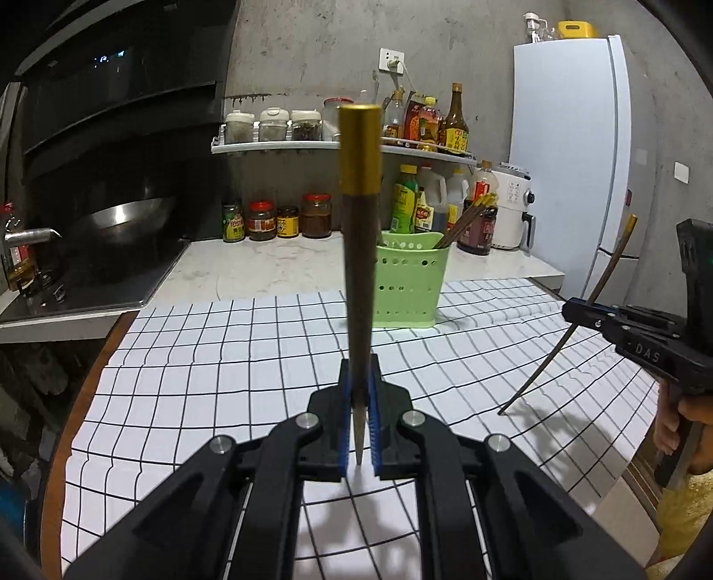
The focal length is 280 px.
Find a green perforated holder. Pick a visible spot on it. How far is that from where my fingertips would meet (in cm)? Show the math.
Where the fingertips would meet: pixel (355, 372), depth ~ 13.1 cm
Green perforated holder: pixel (409, 271), depth ~ 37.7 cm
Ahead = object depth - fingertip depth = 37.7 - 13.1 = 24.6 cm
Right of the fingertips ~ 7.5 cm
Down from the fingertips ~ -7.6 cm
Total distance = sqrt(ahead**2 + right**2 + down**2) = sqrt(24.6**2 + 7.5**2 + (-7.6)**2) = 26.8 cm
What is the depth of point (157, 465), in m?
0.173
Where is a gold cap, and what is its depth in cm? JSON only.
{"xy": [360, 122], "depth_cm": 4.2}
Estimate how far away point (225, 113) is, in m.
0.605
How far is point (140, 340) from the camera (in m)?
0.323
